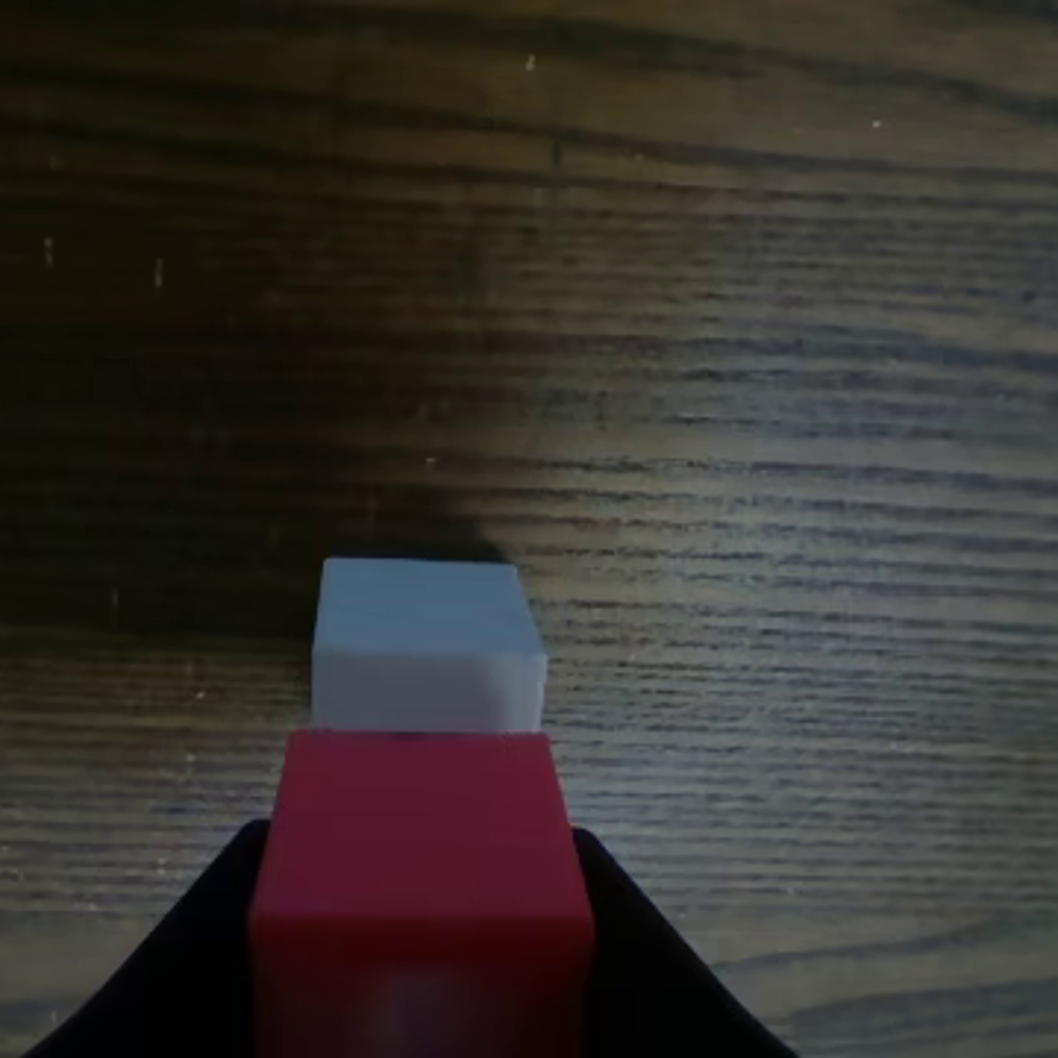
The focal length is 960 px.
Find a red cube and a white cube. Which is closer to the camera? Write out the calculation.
Red cube: pixel (421, 930), depth ≈ 7.3 cm
White cube: pixel (430, 648), depth ≈ 10.2 cm
Depths: 7.3 < 10.2
Closer: red cube
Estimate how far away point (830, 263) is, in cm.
11.7
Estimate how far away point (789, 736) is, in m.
0.139
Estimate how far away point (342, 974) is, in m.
0.074
